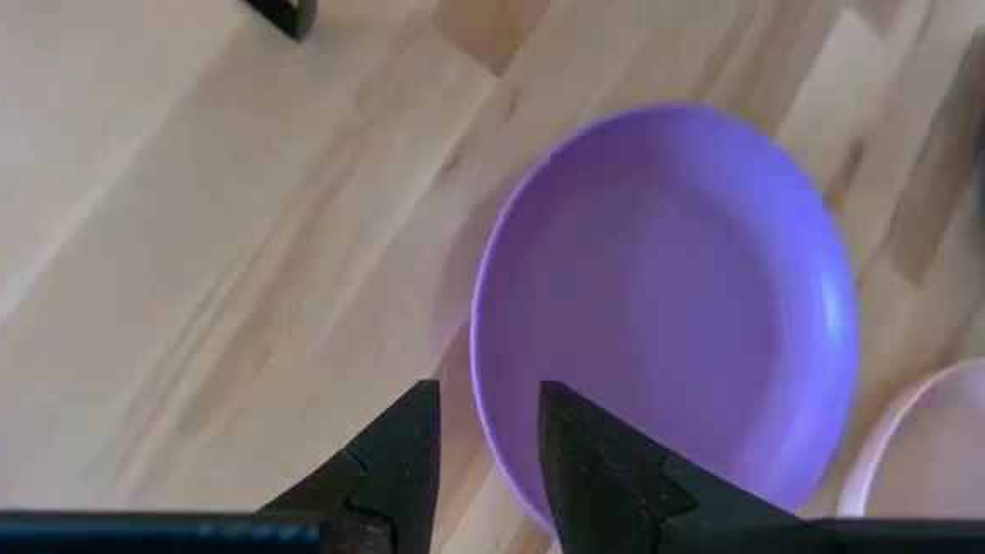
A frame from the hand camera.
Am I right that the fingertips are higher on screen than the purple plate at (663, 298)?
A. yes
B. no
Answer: B. no
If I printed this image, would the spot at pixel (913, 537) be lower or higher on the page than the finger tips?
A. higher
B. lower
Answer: B. lower
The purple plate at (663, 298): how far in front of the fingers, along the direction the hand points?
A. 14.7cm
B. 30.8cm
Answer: A. 14.7cm
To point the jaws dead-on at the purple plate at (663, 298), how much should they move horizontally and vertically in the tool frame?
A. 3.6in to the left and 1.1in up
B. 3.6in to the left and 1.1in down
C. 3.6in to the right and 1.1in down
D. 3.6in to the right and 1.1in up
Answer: C. 3.6in to the right and 1.1in down
